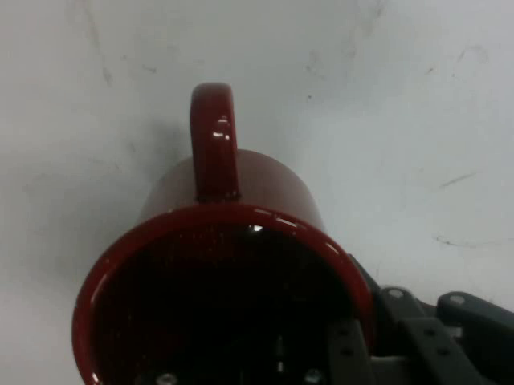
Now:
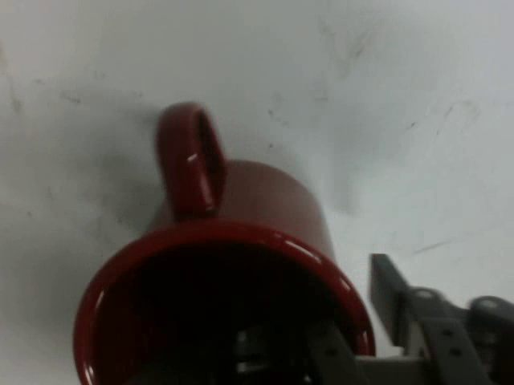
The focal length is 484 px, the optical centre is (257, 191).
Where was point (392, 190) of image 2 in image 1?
[416, 130]
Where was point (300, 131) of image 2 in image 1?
[334, 83]
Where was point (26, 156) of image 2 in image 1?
[115, 118]
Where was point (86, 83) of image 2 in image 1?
[160, 54]
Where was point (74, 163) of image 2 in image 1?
[151, 122]
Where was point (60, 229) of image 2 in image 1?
[141, 179]
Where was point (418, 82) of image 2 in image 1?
[432, 33]
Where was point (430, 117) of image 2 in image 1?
[445, 63]
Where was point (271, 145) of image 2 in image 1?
[309, 96]
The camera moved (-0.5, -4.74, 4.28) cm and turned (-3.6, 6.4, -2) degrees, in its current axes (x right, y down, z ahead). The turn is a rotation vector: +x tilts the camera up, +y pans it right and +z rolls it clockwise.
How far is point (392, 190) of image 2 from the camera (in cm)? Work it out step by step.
Same point in image 1: (416, 130)
Lens distortion: small
Corrected for the turn = (416, 130) rotated by (3.6, -6.4, 2) degrees = (362, 106)
Shift in y = 106 − 190 = -84 px
Pixels from centre = 106 − 191 = -85 px
Depth = (focal length × move down − pixels from centre × move ahead) ÷ shift = (484 × (-4.74) − (-85) × 4.28) ÷ (-84) = (-2294.16 − (-363.8)) ÷ (-84) = -1930.36 ÷ (-84) = 23.0 cm
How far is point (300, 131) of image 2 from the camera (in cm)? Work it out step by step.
Same point in image 1: (334, 83)
Lens distortion: small
Corrected for the turn = (334, 83) rotated by (3.6, -6.4, 2) degrees = (284, 54)
Shift in y = 54 − 131 = -77 px
Pixels from centre = 54 − 191 = -137 px
Depth = (focal length × move down − pixels from centre × move ahead) ÷ shift = (484 × (-4.74) − (-137) × 4.28) ÷ (-77) = (-2294.16 − (-586.36)) ÷ (-77) = -1707.8 ÷ (-77) = 22.2 cm
